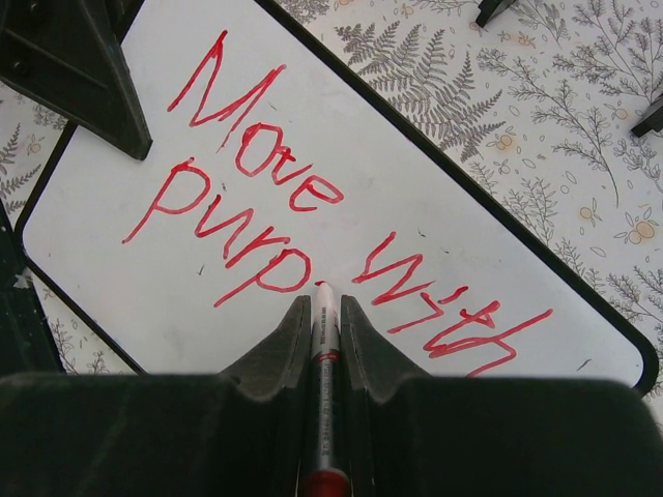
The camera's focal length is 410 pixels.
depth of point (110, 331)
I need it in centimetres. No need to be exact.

24

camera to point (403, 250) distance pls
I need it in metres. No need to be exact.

0.19

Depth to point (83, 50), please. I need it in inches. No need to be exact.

8

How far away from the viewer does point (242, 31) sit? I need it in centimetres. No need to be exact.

19

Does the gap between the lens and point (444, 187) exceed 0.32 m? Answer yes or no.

no

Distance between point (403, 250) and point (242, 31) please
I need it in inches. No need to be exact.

5

